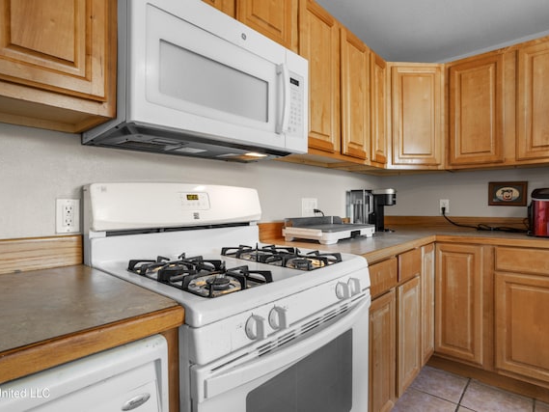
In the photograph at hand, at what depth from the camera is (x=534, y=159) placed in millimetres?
2056

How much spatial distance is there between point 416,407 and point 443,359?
523 millimetres

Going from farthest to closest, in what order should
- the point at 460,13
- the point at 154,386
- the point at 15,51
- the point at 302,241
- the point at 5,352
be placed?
the point at 460,13, the point at 302,241, the point at 15,51, the point at 154,386, the point at 5,352

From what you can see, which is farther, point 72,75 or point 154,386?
point 72,75

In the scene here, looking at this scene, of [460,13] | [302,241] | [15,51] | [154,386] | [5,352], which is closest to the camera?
[5,352]

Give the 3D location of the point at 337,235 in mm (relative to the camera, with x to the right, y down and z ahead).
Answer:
(322, 154, 1662)

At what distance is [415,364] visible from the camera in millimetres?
1830

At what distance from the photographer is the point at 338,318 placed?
1.07 meters

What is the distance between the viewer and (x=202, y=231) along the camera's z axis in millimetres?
1346

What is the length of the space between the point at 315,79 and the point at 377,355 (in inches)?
52.4

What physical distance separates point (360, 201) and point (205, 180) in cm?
134

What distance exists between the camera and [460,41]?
8.03ft

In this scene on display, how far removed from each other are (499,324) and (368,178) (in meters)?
1.39

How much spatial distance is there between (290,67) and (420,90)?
1.40 metres

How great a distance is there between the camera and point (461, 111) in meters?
2.30

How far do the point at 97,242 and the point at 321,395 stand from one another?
2.80 ft

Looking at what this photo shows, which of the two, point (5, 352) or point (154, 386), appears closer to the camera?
point (5, 352)

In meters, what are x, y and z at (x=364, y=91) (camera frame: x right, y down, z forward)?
(0.56, -0.72, 2.03)

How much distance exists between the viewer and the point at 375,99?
2.16 m

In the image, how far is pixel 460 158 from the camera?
230cm

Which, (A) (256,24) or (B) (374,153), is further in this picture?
(B) (374,153)

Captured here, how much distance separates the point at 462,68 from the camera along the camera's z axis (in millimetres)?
2288

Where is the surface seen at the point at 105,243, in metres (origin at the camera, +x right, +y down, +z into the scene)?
(-0.56, 0.12, 1.07)
